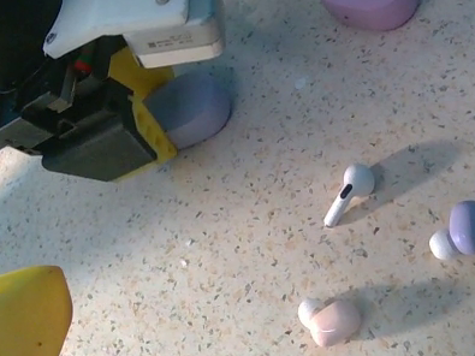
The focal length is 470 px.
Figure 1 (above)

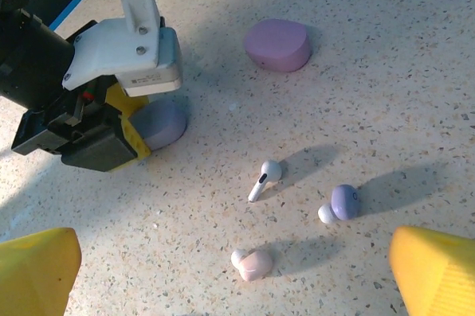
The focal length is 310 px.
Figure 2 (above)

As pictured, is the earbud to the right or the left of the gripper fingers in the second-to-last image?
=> right
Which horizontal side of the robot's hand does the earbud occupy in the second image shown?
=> right
